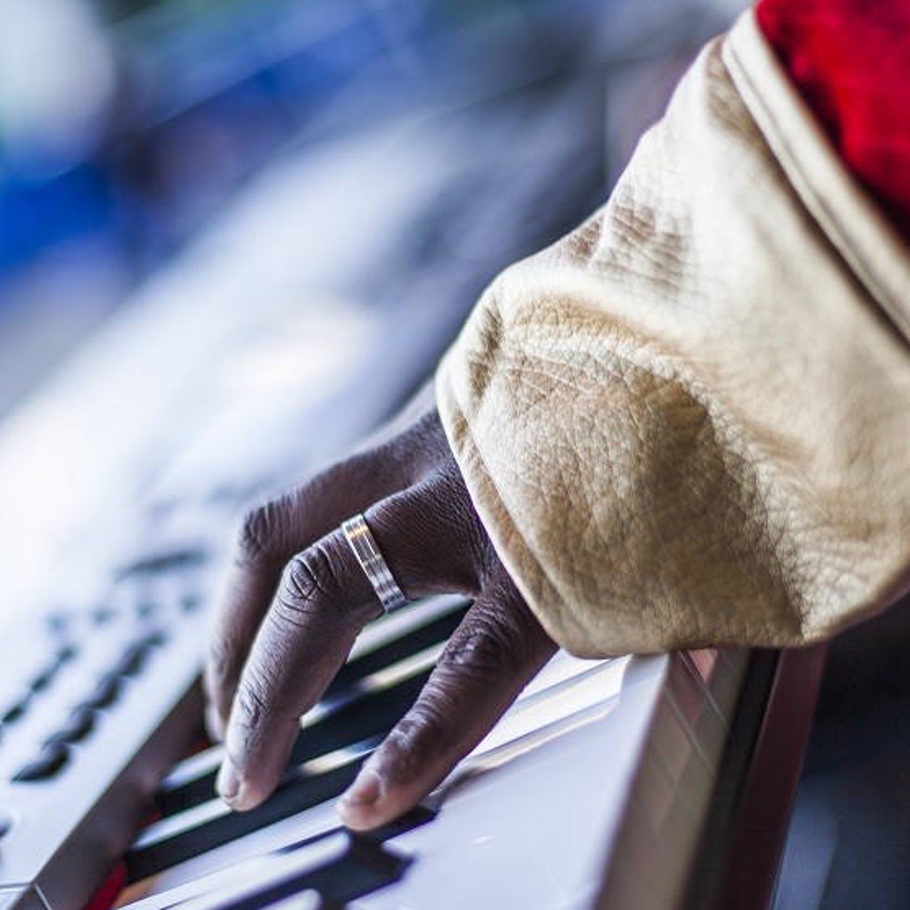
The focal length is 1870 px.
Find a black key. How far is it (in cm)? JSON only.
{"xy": [221, 907], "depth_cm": 37.1}
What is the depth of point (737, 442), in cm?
37.0
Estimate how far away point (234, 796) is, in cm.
41.7
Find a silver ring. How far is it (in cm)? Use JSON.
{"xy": [373, 563], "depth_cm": 43.0}
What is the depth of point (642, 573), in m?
0.385
